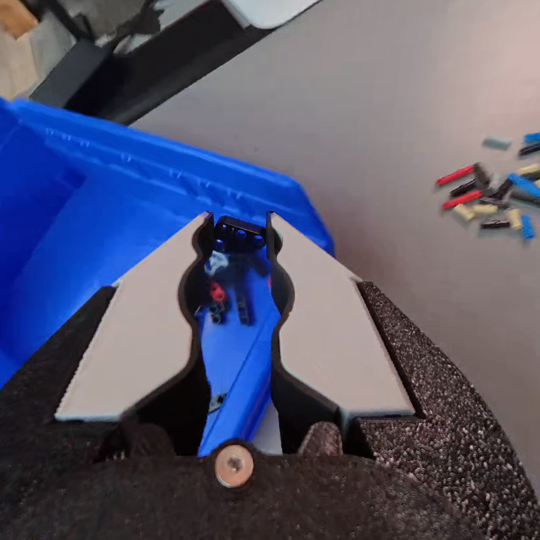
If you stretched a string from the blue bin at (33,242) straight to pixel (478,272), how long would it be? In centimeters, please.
38.3 centimeters
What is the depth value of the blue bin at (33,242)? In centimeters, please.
31.9 centimeters
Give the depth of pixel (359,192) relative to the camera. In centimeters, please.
25.5 centimeters
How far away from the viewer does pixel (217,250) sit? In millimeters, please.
146 millimeters
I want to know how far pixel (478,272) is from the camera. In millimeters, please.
218 millimeters
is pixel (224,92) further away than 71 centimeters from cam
no
